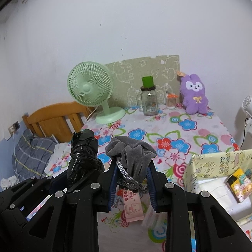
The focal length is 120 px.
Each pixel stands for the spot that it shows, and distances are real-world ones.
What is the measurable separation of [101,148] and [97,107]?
0.412 metres

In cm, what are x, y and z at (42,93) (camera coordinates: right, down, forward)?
(-70.8, -28.4, 79.9)

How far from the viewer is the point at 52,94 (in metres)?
0.788

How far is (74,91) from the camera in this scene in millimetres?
494

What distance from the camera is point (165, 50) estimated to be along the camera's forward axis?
0.514 metres

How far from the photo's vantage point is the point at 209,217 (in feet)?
0.127

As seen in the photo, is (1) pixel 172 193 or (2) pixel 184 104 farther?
(2) pixel 184 104

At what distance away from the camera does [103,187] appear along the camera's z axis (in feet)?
0.250

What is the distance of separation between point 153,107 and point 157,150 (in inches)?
9.61

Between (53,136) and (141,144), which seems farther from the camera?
(53,136)

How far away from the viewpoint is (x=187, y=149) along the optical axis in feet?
1.134

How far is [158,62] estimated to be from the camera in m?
0.560

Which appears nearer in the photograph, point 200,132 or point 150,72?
point 200,132

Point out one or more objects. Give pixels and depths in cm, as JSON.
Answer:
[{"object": "box", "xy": [229, 174], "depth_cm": 19.3}, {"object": "grey pouch", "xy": [131, 155], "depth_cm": 10.4}]

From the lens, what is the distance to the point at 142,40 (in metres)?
0.510

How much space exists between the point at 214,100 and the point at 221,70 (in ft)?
0.638

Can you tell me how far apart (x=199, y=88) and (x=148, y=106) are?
27.9 cm

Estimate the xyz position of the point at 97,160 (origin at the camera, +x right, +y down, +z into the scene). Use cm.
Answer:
(-3.5, 4.2, 13.8)
